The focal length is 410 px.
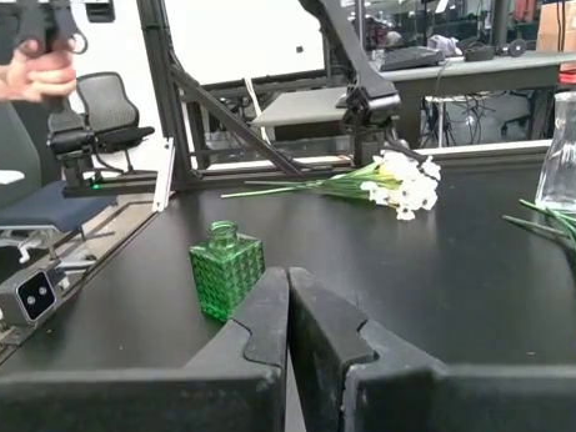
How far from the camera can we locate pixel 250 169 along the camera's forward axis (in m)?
0.82

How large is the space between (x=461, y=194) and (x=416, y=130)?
1.504 feet

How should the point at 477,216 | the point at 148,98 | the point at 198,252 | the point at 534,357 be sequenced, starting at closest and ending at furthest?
1. the point at 534,357
2. the point at 198,252
3. the point at 477,216
4. the point at 148,98

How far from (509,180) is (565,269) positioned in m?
0.28

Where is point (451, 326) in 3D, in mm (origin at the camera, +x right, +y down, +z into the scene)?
(139, 94, 358)

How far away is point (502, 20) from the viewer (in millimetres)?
1363

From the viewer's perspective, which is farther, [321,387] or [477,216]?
[477,216]

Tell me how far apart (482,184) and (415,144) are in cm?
42.5

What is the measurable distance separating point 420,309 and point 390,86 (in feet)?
1.44

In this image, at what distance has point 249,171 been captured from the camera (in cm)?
81.4

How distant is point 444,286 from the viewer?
414 mm

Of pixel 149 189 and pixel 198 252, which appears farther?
pixel 149 189

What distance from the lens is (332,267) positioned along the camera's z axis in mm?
467

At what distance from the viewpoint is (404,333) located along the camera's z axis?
13.93 inches

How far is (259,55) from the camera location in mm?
3208

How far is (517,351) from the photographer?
32.5 cm

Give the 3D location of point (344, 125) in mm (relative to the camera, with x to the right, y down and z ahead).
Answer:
(100, -164, 744)

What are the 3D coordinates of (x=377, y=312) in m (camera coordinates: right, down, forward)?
(0.082, 0.090, 0.384)

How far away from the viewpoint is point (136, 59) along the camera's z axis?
339.7cm

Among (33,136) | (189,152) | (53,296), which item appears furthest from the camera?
(33,136)

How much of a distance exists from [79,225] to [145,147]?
2047 mm

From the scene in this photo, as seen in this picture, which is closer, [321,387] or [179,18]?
[321,387]

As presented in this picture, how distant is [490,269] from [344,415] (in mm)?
425
